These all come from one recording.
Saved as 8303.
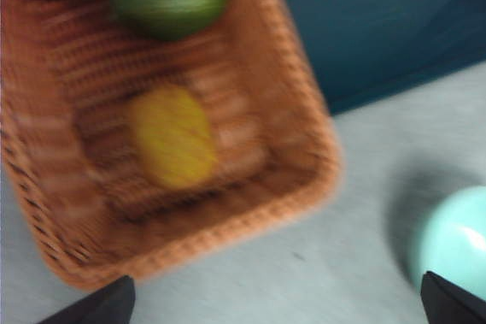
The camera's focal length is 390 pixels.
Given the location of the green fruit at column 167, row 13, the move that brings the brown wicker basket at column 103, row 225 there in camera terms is 0.046 m to the right, 0.144 m up and 0.006 m back.
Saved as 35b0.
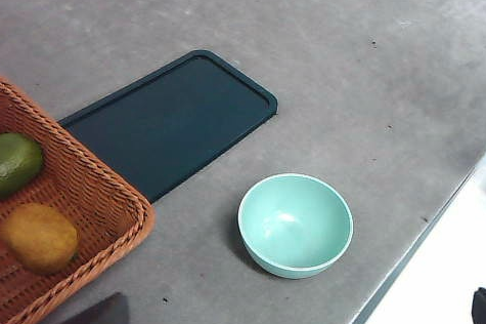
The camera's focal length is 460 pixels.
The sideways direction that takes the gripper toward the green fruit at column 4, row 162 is left.
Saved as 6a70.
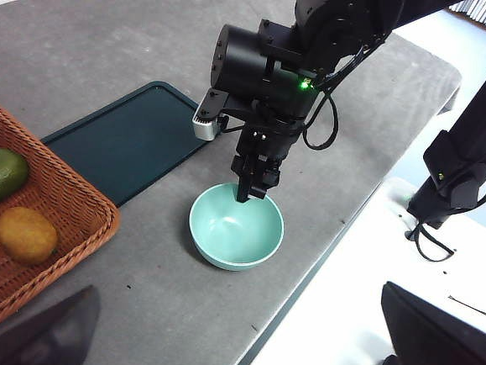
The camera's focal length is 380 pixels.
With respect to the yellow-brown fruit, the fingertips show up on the right side of the frame.
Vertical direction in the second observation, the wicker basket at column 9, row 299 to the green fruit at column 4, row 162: up.
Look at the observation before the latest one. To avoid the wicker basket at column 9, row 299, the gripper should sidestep right.
